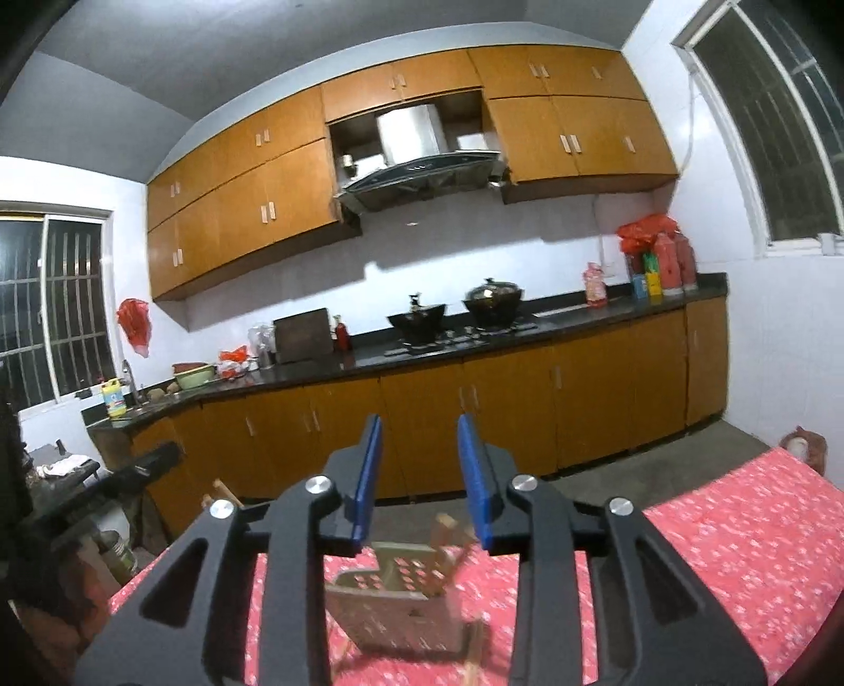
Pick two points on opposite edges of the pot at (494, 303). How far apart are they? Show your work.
True size ≈ 26.7 cm
Edges: (465, 298), (517, 310)
Size in pixels = √((517 - 465)² + (310 - 298)²) = 53 px
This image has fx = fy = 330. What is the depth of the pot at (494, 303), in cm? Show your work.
Distance from the camera = focal length · true size / size in pixels = 330 · 26.7 / 53 = 166.2 cm
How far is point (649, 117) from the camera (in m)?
1.239
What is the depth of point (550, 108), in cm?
132.9
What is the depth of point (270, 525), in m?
0.061
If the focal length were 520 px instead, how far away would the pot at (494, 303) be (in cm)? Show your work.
Distance from the camera = focal length · true size / size in pixels = 520 · 26.7 / 53 = 262.0 cm
